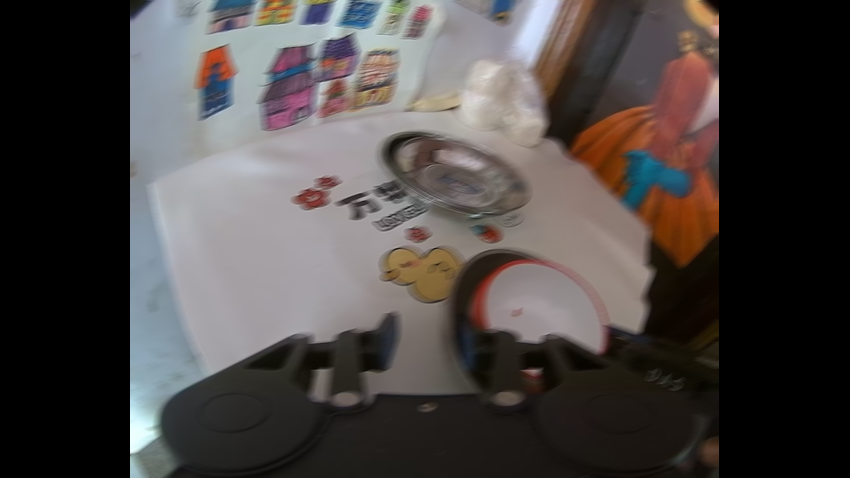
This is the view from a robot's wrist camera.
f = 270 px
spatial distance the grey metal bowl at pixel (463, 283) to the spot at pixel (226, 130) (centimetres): 30.5
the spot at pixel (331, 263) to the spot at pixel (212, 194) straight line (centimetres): 14.9
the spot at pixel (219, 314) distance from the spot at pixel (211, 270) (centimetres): 4.0
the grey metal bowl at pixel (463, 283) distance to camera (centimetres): 15.9
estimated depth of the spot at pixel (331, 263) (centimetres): 20.2
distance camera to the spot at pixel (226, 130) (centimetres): 23.0
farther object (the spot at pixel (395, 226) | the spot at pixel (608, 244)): spot at pixel (608, 244)
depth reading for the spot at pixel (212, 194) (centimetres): 20.1
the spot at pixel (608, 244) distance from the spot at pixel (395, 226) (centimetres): 33.2
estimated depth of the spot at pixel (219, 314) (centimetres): 14.3
